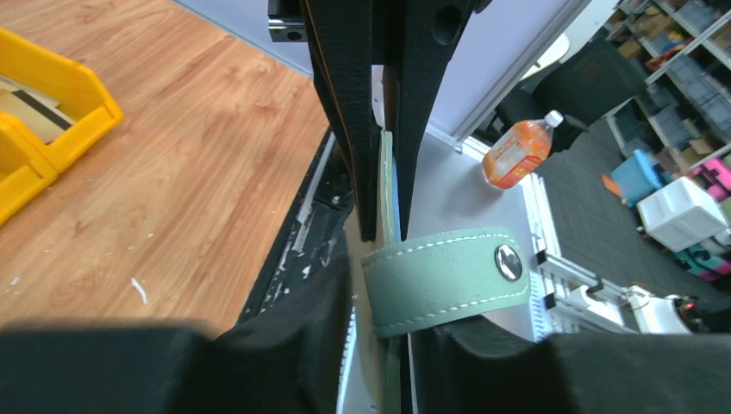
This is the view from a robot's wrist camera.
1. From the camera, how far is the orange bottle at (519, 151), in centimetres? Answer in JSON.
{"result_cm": 81.1}
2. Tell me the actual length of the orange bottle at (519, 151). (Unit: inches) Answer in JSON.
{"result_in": 8.1}
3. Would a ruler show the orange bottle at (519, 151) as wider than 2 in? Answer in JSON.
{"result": true}
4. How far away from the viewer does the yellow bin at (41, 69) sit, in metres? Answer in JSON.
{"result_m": 0.448}
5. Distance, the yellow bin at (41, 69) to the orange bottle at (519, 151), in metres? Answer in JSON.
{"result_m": 0.811}
